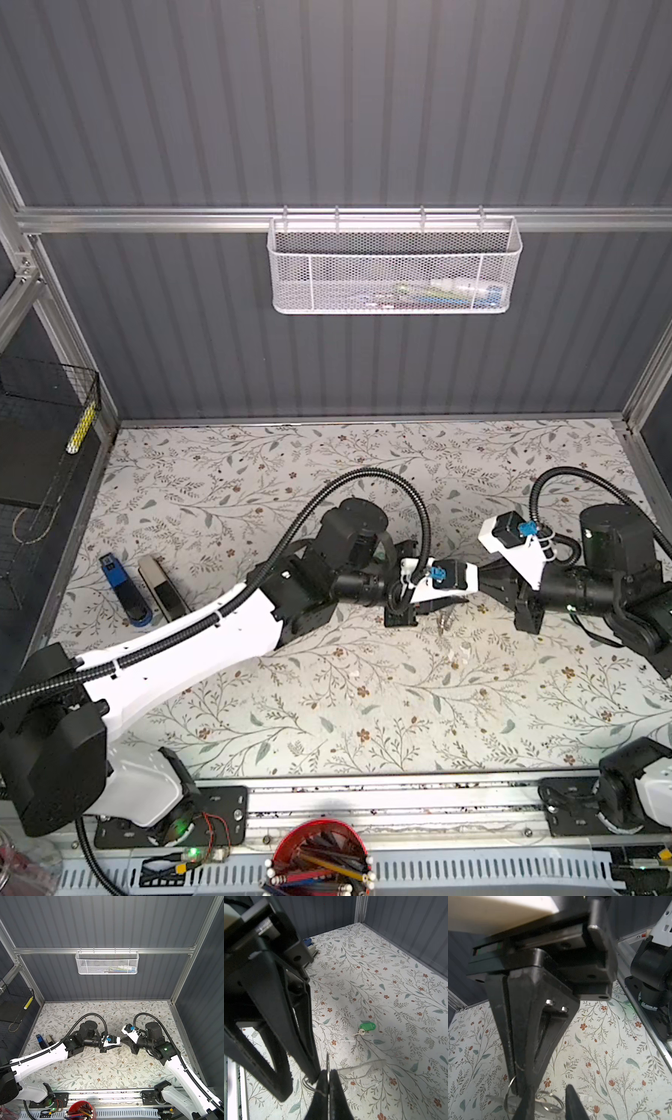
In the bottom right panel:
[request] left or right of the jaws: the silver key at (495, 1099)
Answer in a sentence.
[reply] Compared with the jaws, the silver key at (495, 1099) is off to the left.
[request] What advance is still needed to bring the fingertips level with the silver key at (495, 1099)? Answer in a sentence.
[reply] Counting only the direction the gripper points, the silver key at (495, 1099) is ahead of the jaw tips by 17.1 centimetres.
